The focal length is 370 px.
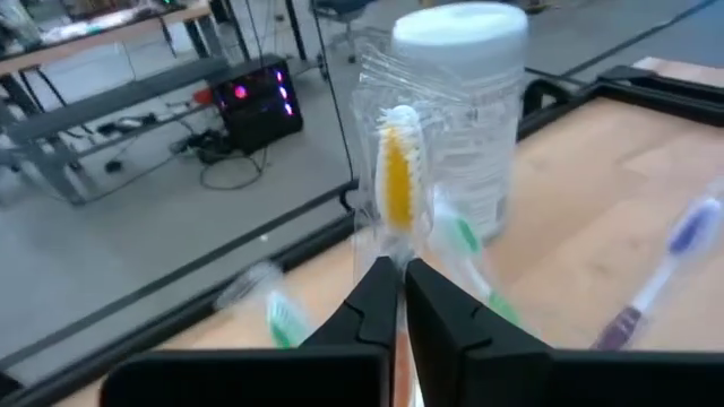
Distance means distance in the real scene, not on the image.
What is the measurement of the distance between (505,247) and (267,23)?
3.26 m

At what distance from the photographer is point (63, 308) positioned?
160.2 centimetres

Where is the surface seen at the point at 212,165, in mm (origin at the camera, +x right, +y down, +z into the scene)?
(-993, -269, 2373)

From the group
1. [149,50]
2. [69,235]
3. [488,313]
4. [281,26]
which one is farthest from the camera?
[281,26]

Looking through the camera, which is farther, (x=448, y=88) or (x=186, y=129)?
(x=186, y=129)

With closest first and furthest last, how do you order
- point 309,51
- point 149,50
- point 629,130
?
point 629,130, point 149,50, point 309,51

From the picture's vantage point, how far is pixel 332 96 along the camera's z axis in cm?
291.6

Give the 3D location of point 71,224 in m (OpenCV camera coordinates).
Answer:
(-1.705, 0.101, 2.107)

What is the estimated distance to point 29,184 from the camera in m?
2.57

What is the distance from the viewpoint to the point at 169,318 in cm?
35.1

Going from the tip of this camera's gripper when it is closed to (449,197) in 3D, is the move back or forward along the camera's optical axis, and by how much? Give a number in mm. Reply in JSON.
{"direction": "forward", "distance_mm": 231}

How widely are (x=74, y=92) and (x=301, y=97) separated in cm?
164.1

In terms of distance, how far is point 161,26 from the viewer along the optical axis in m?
2.04

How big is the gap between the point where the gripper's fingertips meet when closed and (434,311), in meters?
0.04

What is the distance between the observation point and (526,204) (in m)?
0.42

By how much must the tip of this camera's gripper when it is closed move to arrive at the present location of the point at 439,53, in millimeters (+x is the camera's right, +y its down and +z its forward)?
(43, -129, 152)

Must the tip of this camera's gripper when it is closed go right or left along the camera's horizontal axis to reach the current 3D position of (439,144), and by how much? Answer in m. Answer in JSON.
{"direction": "right", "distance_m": 0.052}

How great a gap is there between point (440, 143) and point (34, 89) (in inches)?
128.38

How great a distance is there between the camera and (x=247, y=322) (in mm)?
356

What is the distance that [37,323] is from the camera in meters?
1.55

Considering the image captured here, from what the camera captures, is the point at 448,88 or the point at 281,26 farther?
the point at 281,26

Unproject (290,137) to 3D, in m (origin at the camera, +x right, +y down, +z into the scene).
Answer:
(-0.508, -0.473, 2.488)

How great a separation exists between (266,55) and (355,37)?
4.965 feet

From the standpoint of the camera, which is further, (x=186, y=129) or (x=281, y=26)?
(x=281, y=26)

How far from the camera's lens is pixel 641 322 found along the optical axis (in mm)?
295

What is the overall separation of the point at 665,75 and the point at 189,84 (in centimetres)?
236.2

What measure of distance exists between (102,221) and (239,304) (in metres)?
2.20
